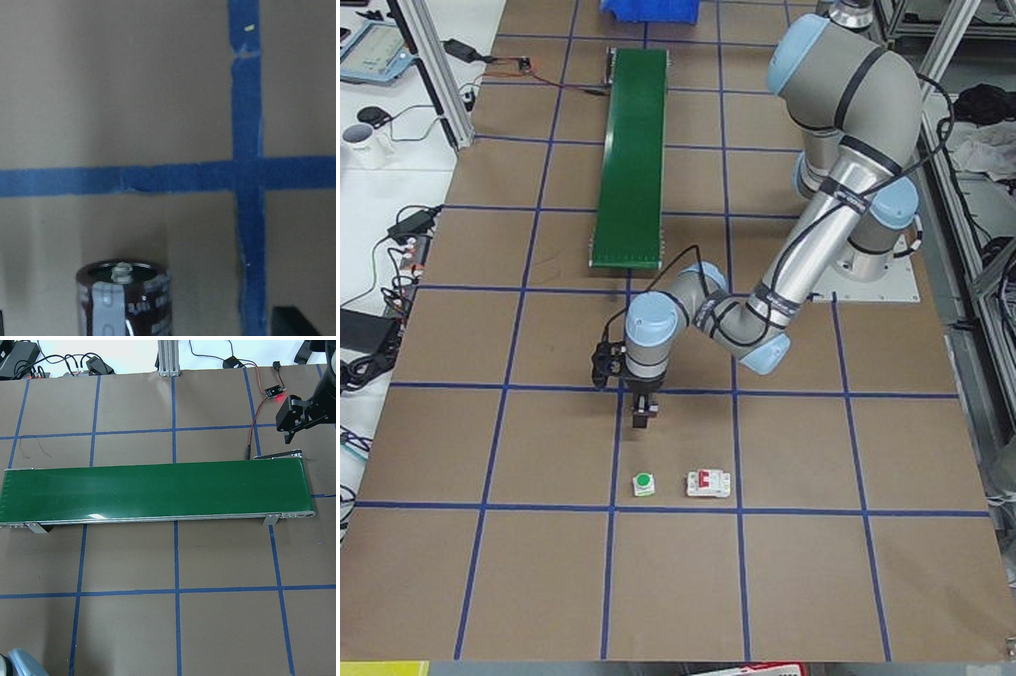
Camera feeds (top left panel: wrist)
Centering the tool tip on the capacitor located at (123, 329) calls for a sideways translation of 0.5 cm left.
